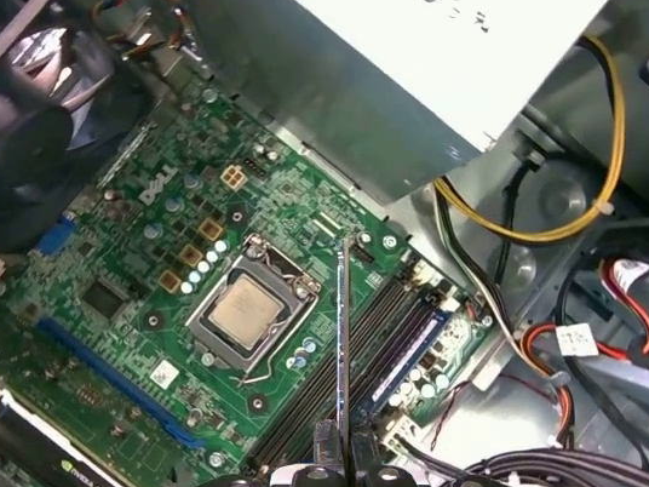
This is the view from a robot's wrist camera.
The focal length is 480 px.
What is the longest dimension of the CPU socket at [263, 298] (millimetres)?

69 millimetres

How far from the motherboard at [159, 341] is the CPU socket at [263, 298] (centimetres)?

6.4 centimetres

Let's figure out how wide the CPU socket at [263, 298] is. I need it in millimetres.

49 millimetres

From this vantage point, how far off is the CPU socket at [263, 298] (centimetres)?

26.7 centimetres

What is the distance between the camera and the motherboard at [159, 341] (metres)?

0.269 metres

